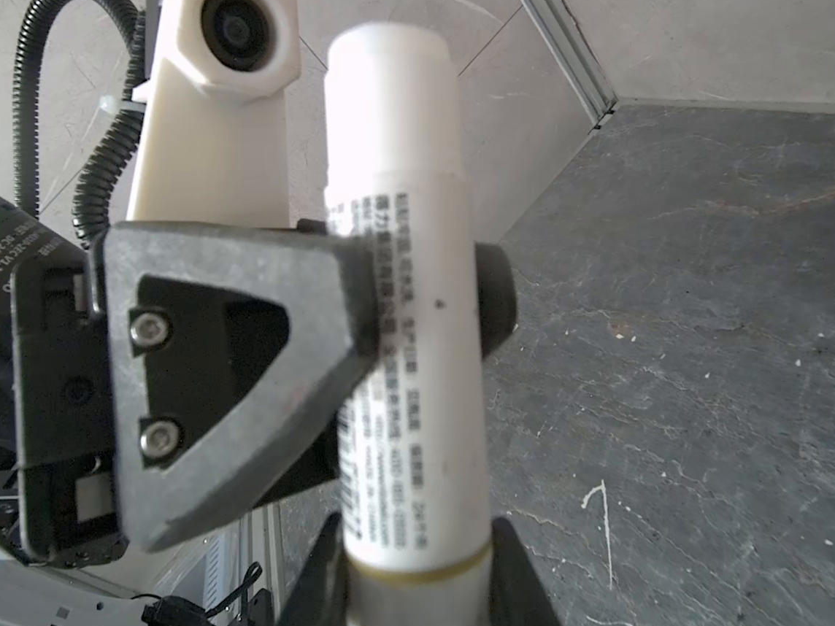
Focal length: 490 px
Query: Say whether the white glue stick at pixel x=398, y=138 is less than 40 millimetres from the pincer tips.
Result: no
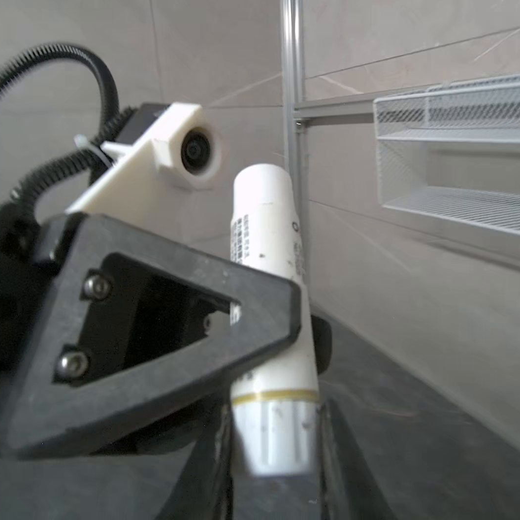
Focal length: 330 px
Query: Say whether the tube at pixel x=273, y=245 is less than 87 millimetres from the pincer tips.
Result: yes
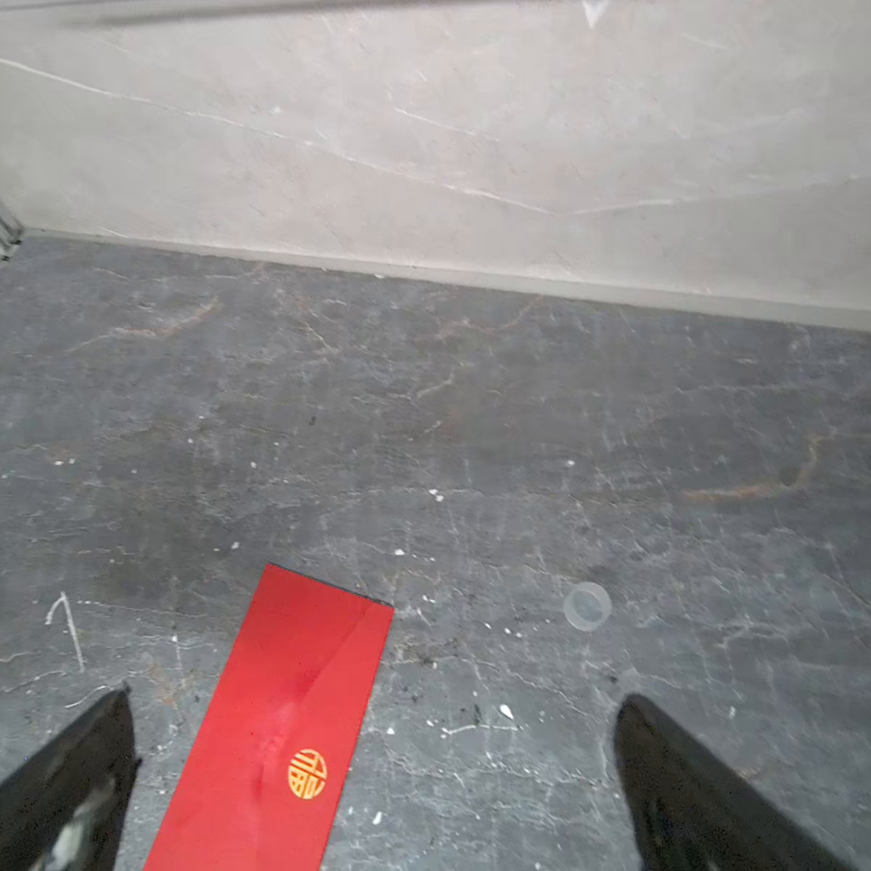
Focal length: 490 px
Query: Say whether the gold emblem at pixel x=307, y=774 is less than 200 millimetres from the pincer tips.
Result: no
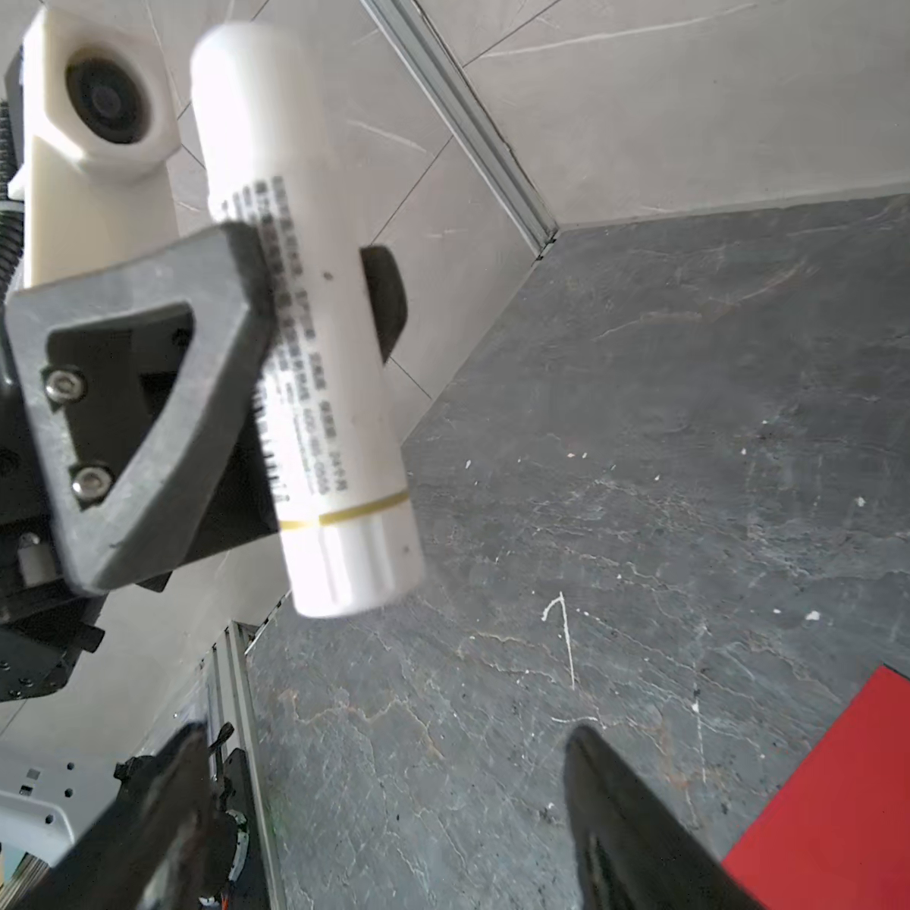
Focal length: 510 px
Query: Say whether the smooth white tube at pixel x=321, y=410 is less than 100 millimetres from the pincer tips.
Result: yes
